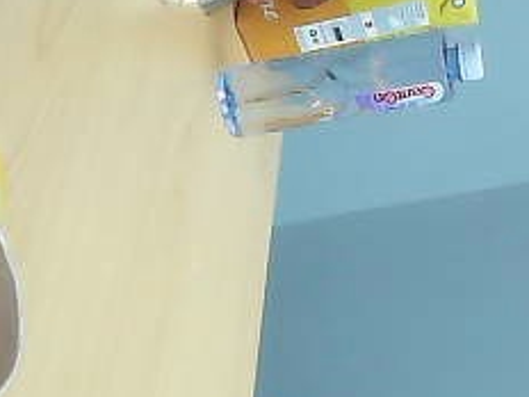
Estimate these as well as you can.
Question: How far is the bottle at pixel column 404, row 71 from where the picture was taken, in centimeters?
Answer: 90.9 centimeters

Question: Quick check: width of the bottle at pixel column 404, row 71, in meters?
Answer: 0.062 meters

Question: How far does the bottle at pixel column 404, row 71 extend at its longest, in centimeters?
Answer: 24.0 centimeters

